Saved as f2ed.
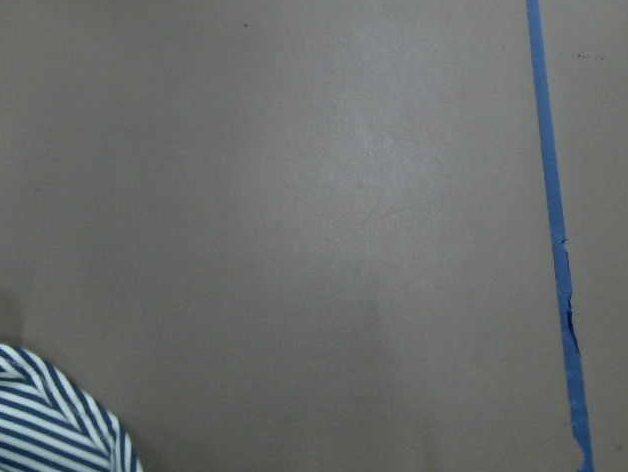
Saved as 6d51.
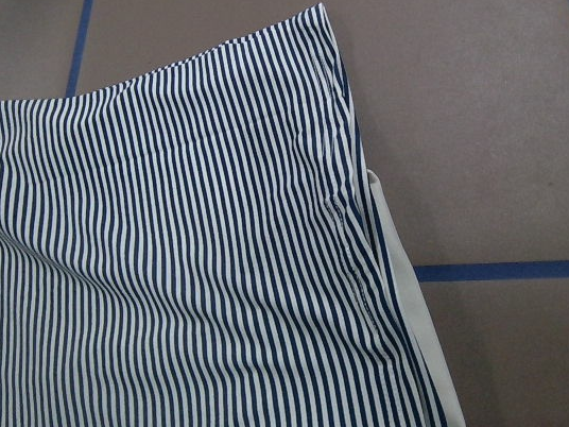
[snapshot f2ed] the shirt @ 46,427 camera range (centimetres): 23.4
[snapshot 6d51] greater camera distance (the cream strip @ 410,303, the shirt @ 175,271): shirt
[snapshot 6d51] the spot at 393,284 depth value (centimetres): 28.3
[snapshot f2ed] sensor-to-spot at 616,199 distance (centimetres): 30.5
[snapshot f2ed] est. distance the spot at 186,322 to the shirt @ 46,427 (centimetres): 8.5
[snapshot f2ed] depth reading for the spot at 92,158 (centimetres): 29.0
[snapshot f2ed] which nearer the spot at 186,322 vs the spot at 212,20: spot at 186,322
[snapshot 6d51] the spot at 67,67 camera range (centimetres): 44.0
